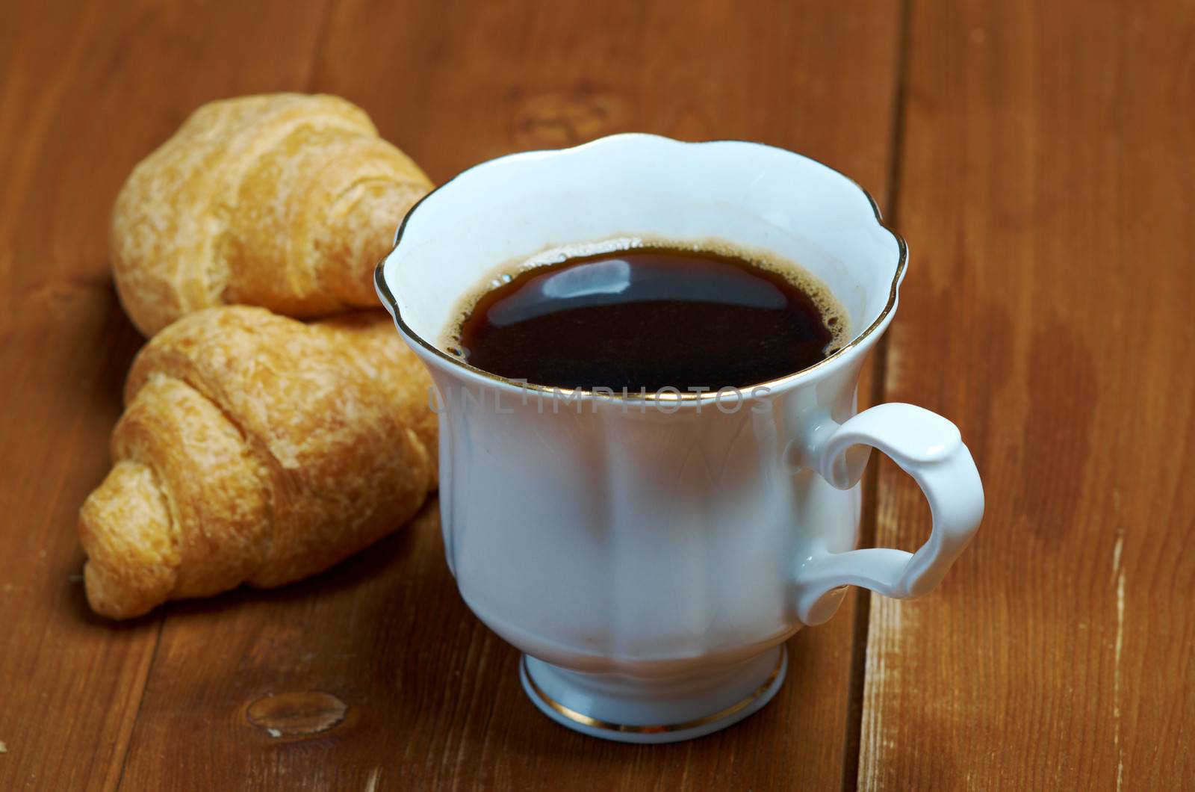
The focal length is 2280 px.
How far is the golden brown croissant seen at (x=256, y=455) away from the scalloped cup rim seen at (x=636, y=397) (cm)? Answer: ~10.0 cm
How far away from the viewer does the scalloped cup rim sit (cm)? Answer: ~34.2 cm
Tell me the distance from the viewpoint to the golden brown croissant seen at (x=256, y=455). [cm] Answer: ~41.5 cm
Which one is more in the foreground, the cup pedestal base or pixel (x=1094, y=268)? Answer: The cup pedestal base
